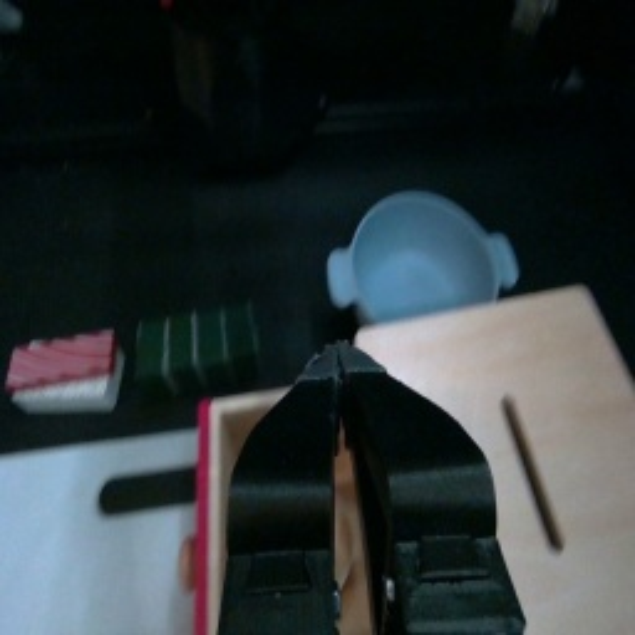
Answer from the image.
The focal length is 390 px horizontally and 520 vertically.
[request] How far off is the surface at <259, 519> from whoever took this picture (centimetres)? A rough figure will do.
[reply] 7 cm
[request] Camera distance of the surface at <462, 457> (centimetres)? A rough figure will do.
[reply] 8 cm
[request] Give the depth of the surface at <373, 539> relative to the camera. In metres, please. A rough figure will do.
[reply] 0.10 m
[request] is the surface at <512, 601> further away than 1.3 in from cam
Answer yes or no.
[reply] yes
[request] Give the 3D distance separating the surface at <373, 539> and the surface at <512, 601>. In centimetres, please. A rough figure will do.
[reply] 4 cm
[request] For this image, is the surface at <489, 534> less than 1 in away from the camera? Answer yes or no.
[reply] no
